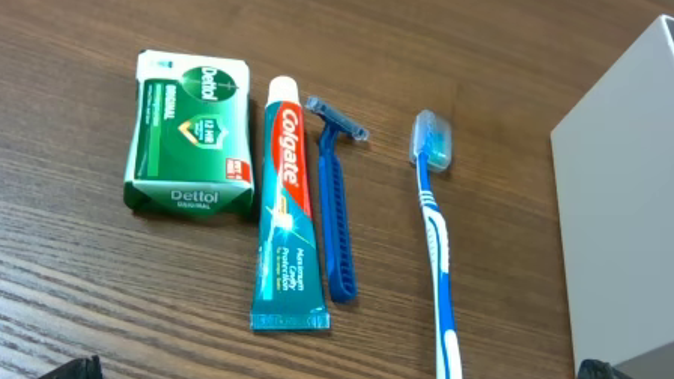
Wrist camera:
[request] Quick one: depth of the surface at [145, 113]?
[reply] Around 0.228 m
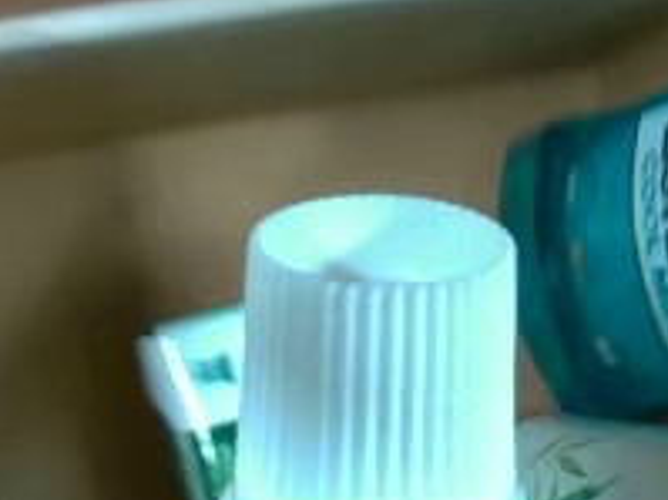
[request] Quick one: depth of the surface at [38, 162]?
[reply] Around 0.269 m
